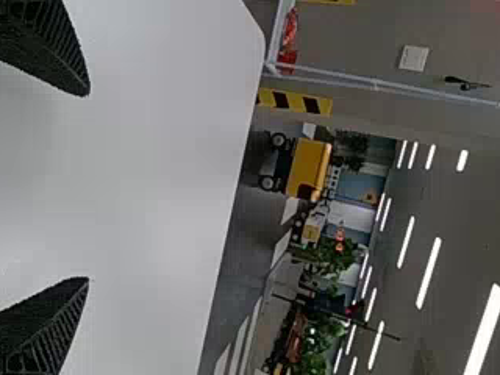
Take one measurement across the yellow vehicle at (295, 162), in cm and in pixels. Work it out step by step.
True span ≈ 69.6 cm
Edges: (288, 194), (302, 138)
Apparent span = √((302 - 288)² + (194 - 138)²) = 58 px
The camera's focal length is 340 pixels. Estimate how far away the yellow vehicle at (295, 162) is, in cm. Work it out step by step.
Depth = focal length × true span / apparent span = 340 × 69.6 / 58 = 408.0 cm
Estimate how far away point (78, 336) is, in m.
0.28
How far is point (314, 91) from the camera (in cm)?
202.8
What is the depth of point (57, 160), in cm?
22.1
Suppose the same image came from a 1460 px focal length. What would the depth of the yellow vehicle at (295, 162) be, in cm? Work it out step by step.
Depth = focal length × true span / apparent span = 1460 × 69.6 / 58 = 1752.0 cm
